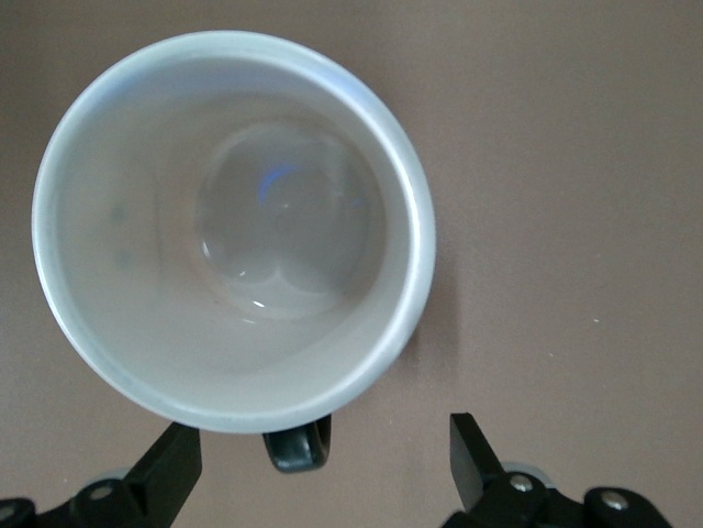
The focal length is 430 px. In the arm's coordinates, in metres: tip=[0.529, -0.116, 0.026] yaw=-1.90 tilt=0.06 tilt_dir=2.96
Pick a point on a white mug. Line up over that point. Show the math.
White mug: pixel (232, 231)
Spot straight below the gripper: (326, 420)
Offset right in the picture ≈ -0.041 m
Offset up in the picture ≈ 0.071 m
Picture right, in the arm's axes = (cos(yaw), sin(yaw)) = (cos(-1.90), sin(-1.90)) = (-0.323, -0.946)
Picture up, in the arm's axes = (-sin(yaw), cos(yaw)) = (0.946, -0.323)
Move = offset right · picture right + offset up · picture up = -0.041 · (-0.323, -0.946) + 0.071 · (0.946, -0.323) = (0.080, 0.016) m
Target = tip + move = (0.529, -0.116) + (0.080, 0.016) = (0.609, -0.100) m
Distance to move = √(0.080² + 0.016²) = 0.082 m
Lined up to begin with (within 0.02 m)? 0.082 ≥ 0.02, so no
